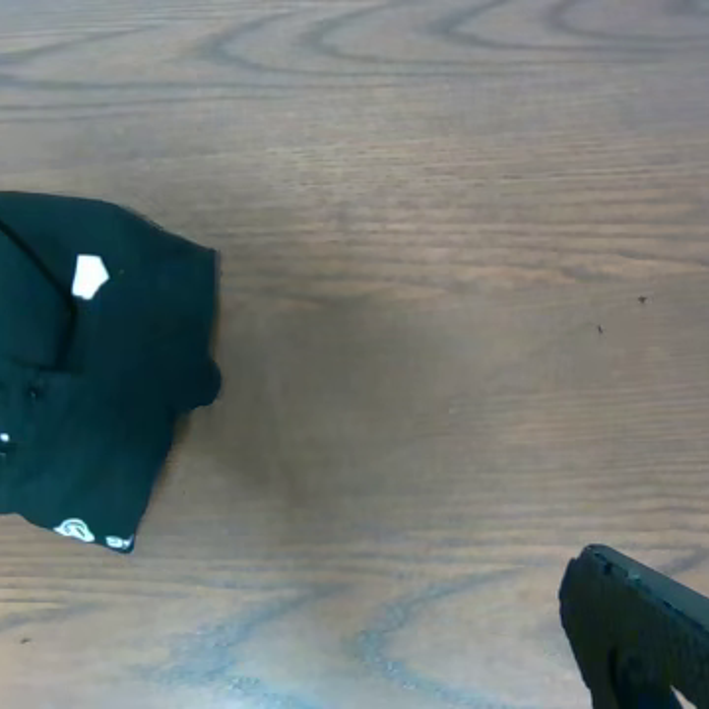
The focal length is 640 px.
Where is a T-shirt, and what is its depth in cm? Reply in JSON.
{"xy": [42, 375], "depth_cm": 37.6}
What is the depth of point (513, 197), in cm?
46.6
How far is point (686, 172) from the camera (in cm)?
46.4
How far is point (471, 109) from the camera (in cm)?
49.9
